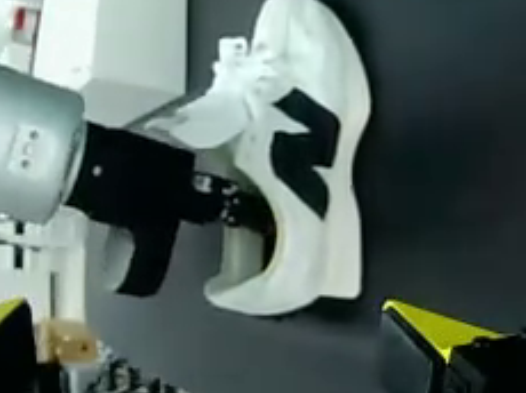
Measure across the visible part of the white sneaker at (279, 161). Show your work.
True size ≈ 21.3 cm
Edge pixels: (249, 49), (317, 298)
Size in the image = √((317 − 249)² + (298 − 49)²) = 258 px
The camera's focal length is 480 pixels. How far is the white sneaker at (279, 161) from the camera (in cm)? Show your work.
Depth = focal length × true size ÷ size in the image = 480 × 21.3 ÷ 258 = 39.6 cm
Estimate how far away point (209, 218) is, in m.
0.343
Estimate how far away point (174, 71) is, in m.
0.666
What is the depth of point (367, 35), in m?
0.407
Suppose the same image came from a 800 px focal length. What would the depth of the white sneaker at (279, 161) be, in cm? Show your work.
Depth = focal length × true size ÷ size in the image = 800 × 21.3 ÷ 258 = 66.0 cm
